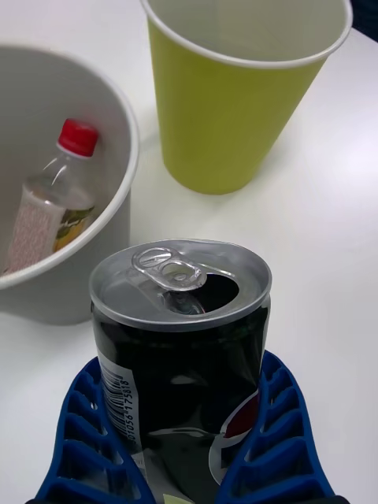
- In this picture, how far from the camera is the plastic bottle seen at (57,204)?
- The plastic bottle seen at (57,204) has a depth from the camera of 11.0 inches.
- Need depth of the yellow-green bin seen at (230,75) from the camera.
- The distance from the camera to the yellow-green bin seen at (230,75) comes out to 10.4 inches.
